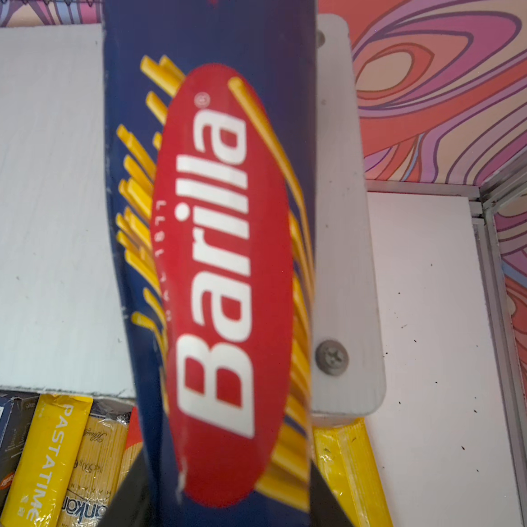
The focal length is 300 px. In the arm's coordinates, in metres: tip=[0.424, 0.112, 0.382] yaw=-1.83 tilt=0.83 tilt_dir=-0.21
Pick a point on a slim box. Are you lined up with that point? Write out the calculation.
Slim box: at (224, 235)
Spot straight below the gripper: (225, 436)
Offset right in the picture ≈ 0.003 m
Offset up in the picture ≈ 0.043 m
Picture right, in the arm's axes = (cos(yaw), sin(yaw)) = (cos(-1.83), sin(-1.83)) = (-0.256, -0.967)
Picture up, in the arm's axes = (-sin(yaw), cos(yaw)) = (0.967, -0.256)
Move = offset right * picture right + offset up * picture up = 0.003 * (-0.256, -0.967) + 0.043 * (0.967, -0.256) = (0.041, -0.014) m
Goal = tip + move = (0.424, 0.112) + (0.041, -0.014) = (0.465, 0.098) m
Length of the move = sqrt(0.041^2 + (-0.014)^2) = 0.043 m
Lined up (within 0.02 m)? 0.043 >= 0.02, so no
